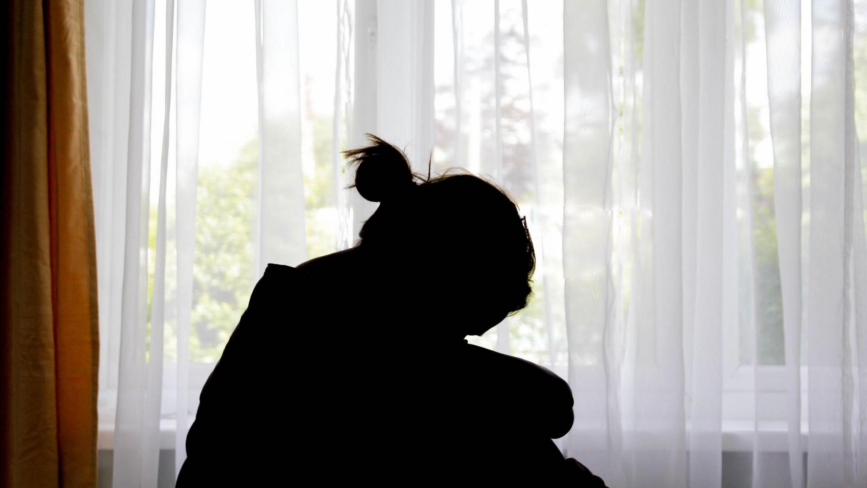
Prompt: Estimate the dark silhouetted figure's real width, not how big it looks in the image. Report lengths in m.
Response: 0.41 metres

